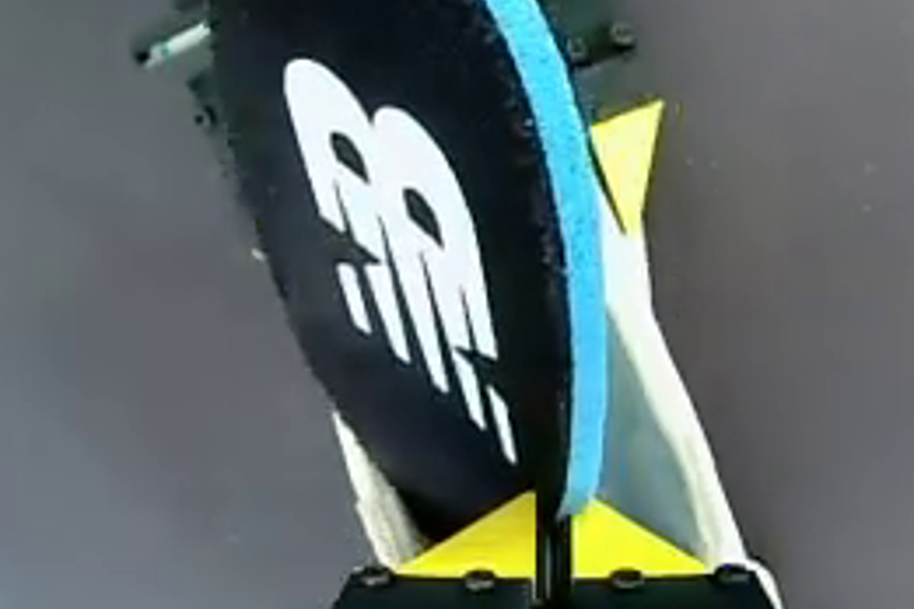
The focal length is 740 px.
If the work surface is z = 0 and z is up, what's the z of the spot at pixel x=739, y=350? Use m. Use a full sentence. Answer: Relative to the work surface, the height of the spot at pixel x=739, y=350 is 0.00 m.
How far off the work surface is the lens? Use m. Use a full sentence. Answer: The lens's height over the work surface is 0.24 m.
